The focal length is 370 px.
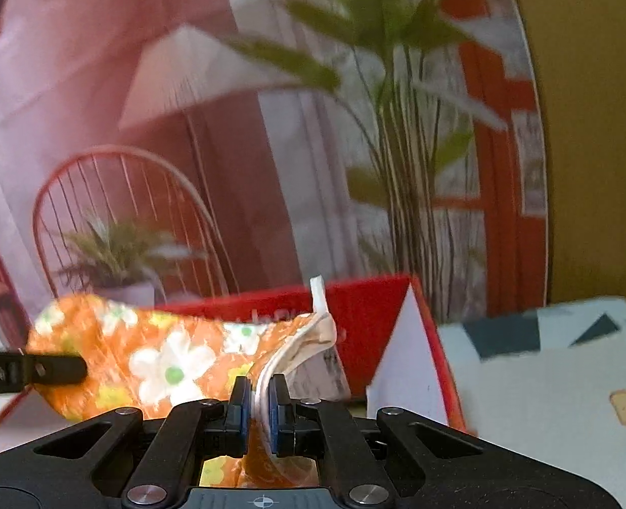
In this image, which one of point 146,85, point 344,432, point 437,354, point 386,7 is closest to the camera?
point 344,432

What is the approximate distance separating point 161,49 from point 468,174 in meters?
0.458

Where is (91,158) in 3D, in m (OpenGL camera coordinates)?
(-0.351, 0.167, -0.527)

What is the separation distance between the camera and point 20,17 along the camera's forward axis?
1.421 feet

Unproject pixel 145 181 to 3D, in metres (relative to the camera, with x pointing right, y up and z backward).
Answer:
(-0.251, 0.116, -0.534)

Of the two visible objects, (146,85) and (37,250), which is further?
(37,250)

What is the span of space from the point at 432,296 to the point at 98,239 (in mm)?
554

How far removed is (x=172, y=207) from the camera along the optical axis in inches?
21.46

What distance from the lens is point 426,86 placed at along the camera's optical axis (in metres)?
0.442

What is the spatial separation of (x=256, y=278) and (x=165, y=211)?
0.576 ft

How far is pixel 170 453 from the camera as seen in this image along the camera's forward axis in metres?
0.063

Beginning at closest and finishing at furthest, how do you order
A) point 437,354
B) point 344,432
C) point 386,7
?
point 344,432, point 437,354, point 386,7

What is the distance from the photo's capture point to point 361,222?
52.6cm

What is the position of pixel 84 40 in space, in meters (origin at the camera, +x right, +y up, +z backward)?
(-0.344, 0.357, -0.453)

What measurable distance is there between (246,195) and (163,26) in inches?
11.28

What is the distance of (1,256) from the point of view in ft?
2.042

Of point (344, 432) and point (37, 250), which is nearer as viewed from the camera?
point (344, 432)

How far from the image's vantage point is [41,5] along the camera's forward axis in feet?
1.396

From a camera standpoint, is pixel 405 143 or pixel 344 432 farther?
pixel 405 143

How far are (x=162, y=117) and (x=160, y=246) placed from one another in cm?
20.6

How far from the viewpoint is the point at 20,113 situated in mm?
504

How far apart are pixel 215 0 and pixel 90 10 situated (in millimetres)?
217

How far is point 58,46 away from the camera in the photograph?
45.7 cm
